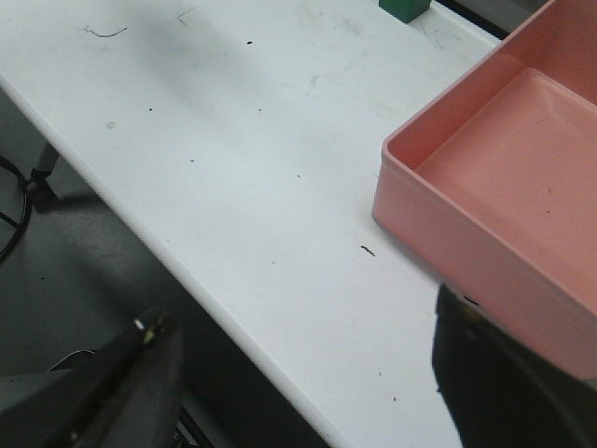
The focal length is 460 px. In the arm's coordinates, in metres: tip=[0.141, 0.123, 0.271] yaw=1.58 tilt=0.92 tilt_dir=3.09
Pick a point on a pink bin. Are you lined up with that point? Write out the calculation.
Pink bin: at (488, 184)
Spot straight below the gripper: (280, 447)
Error right in the image ≈ 0.203 m
Error up in the image ≈ 0.232 m
Image right, in the arm's axes = (cos(yaw), sin(yaw)) = (cos(1.58), sin(1.58)) = (-0.009, 1.000)
Image up, in the arm's axes = (-sin(yaw), cos(yaw)) = (-1.000, -0.009)
Move = error right × image right + error up × image up = 0.203 × (-0.009, 1.000) + 0.232 × (-1.000, -0.009) = (-0.234, 0.201) m
Goal = tip + move = (0.141, 0.123) + (-0.234, 0.201) = (-0.093, 0.324) m
Distance to move = √((-0.234)² + 0.201²) = 0.308 m
Lined up (within 0.02 m)? 0.308 ≥ 0.02, so no
